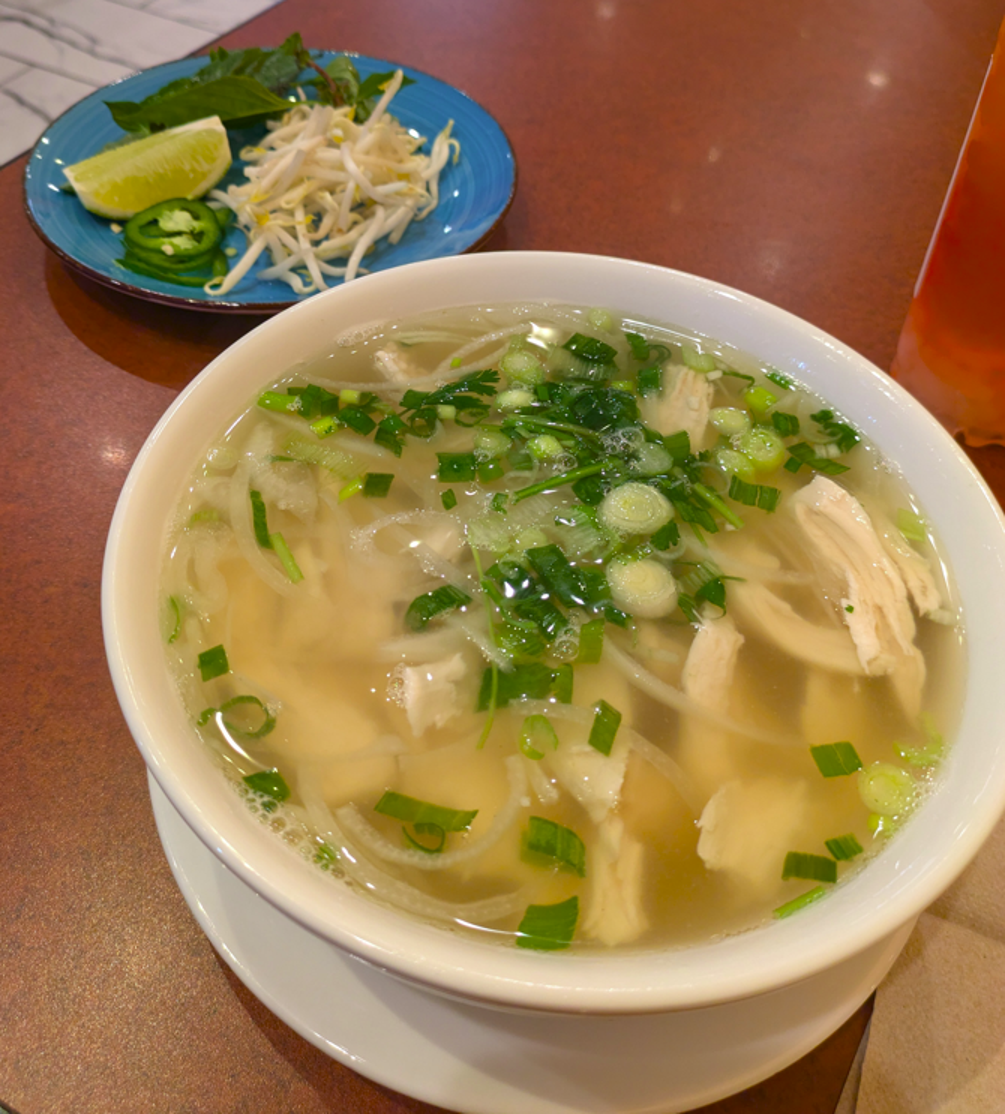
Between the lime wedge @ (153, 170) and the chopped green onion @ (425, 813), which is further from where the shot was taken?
The lime wedge
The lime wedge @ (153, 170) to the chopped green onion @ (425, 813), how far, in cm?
~25.6 cm
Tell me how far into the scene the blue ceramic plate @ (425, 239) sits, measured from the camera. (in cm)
~37.3 cm
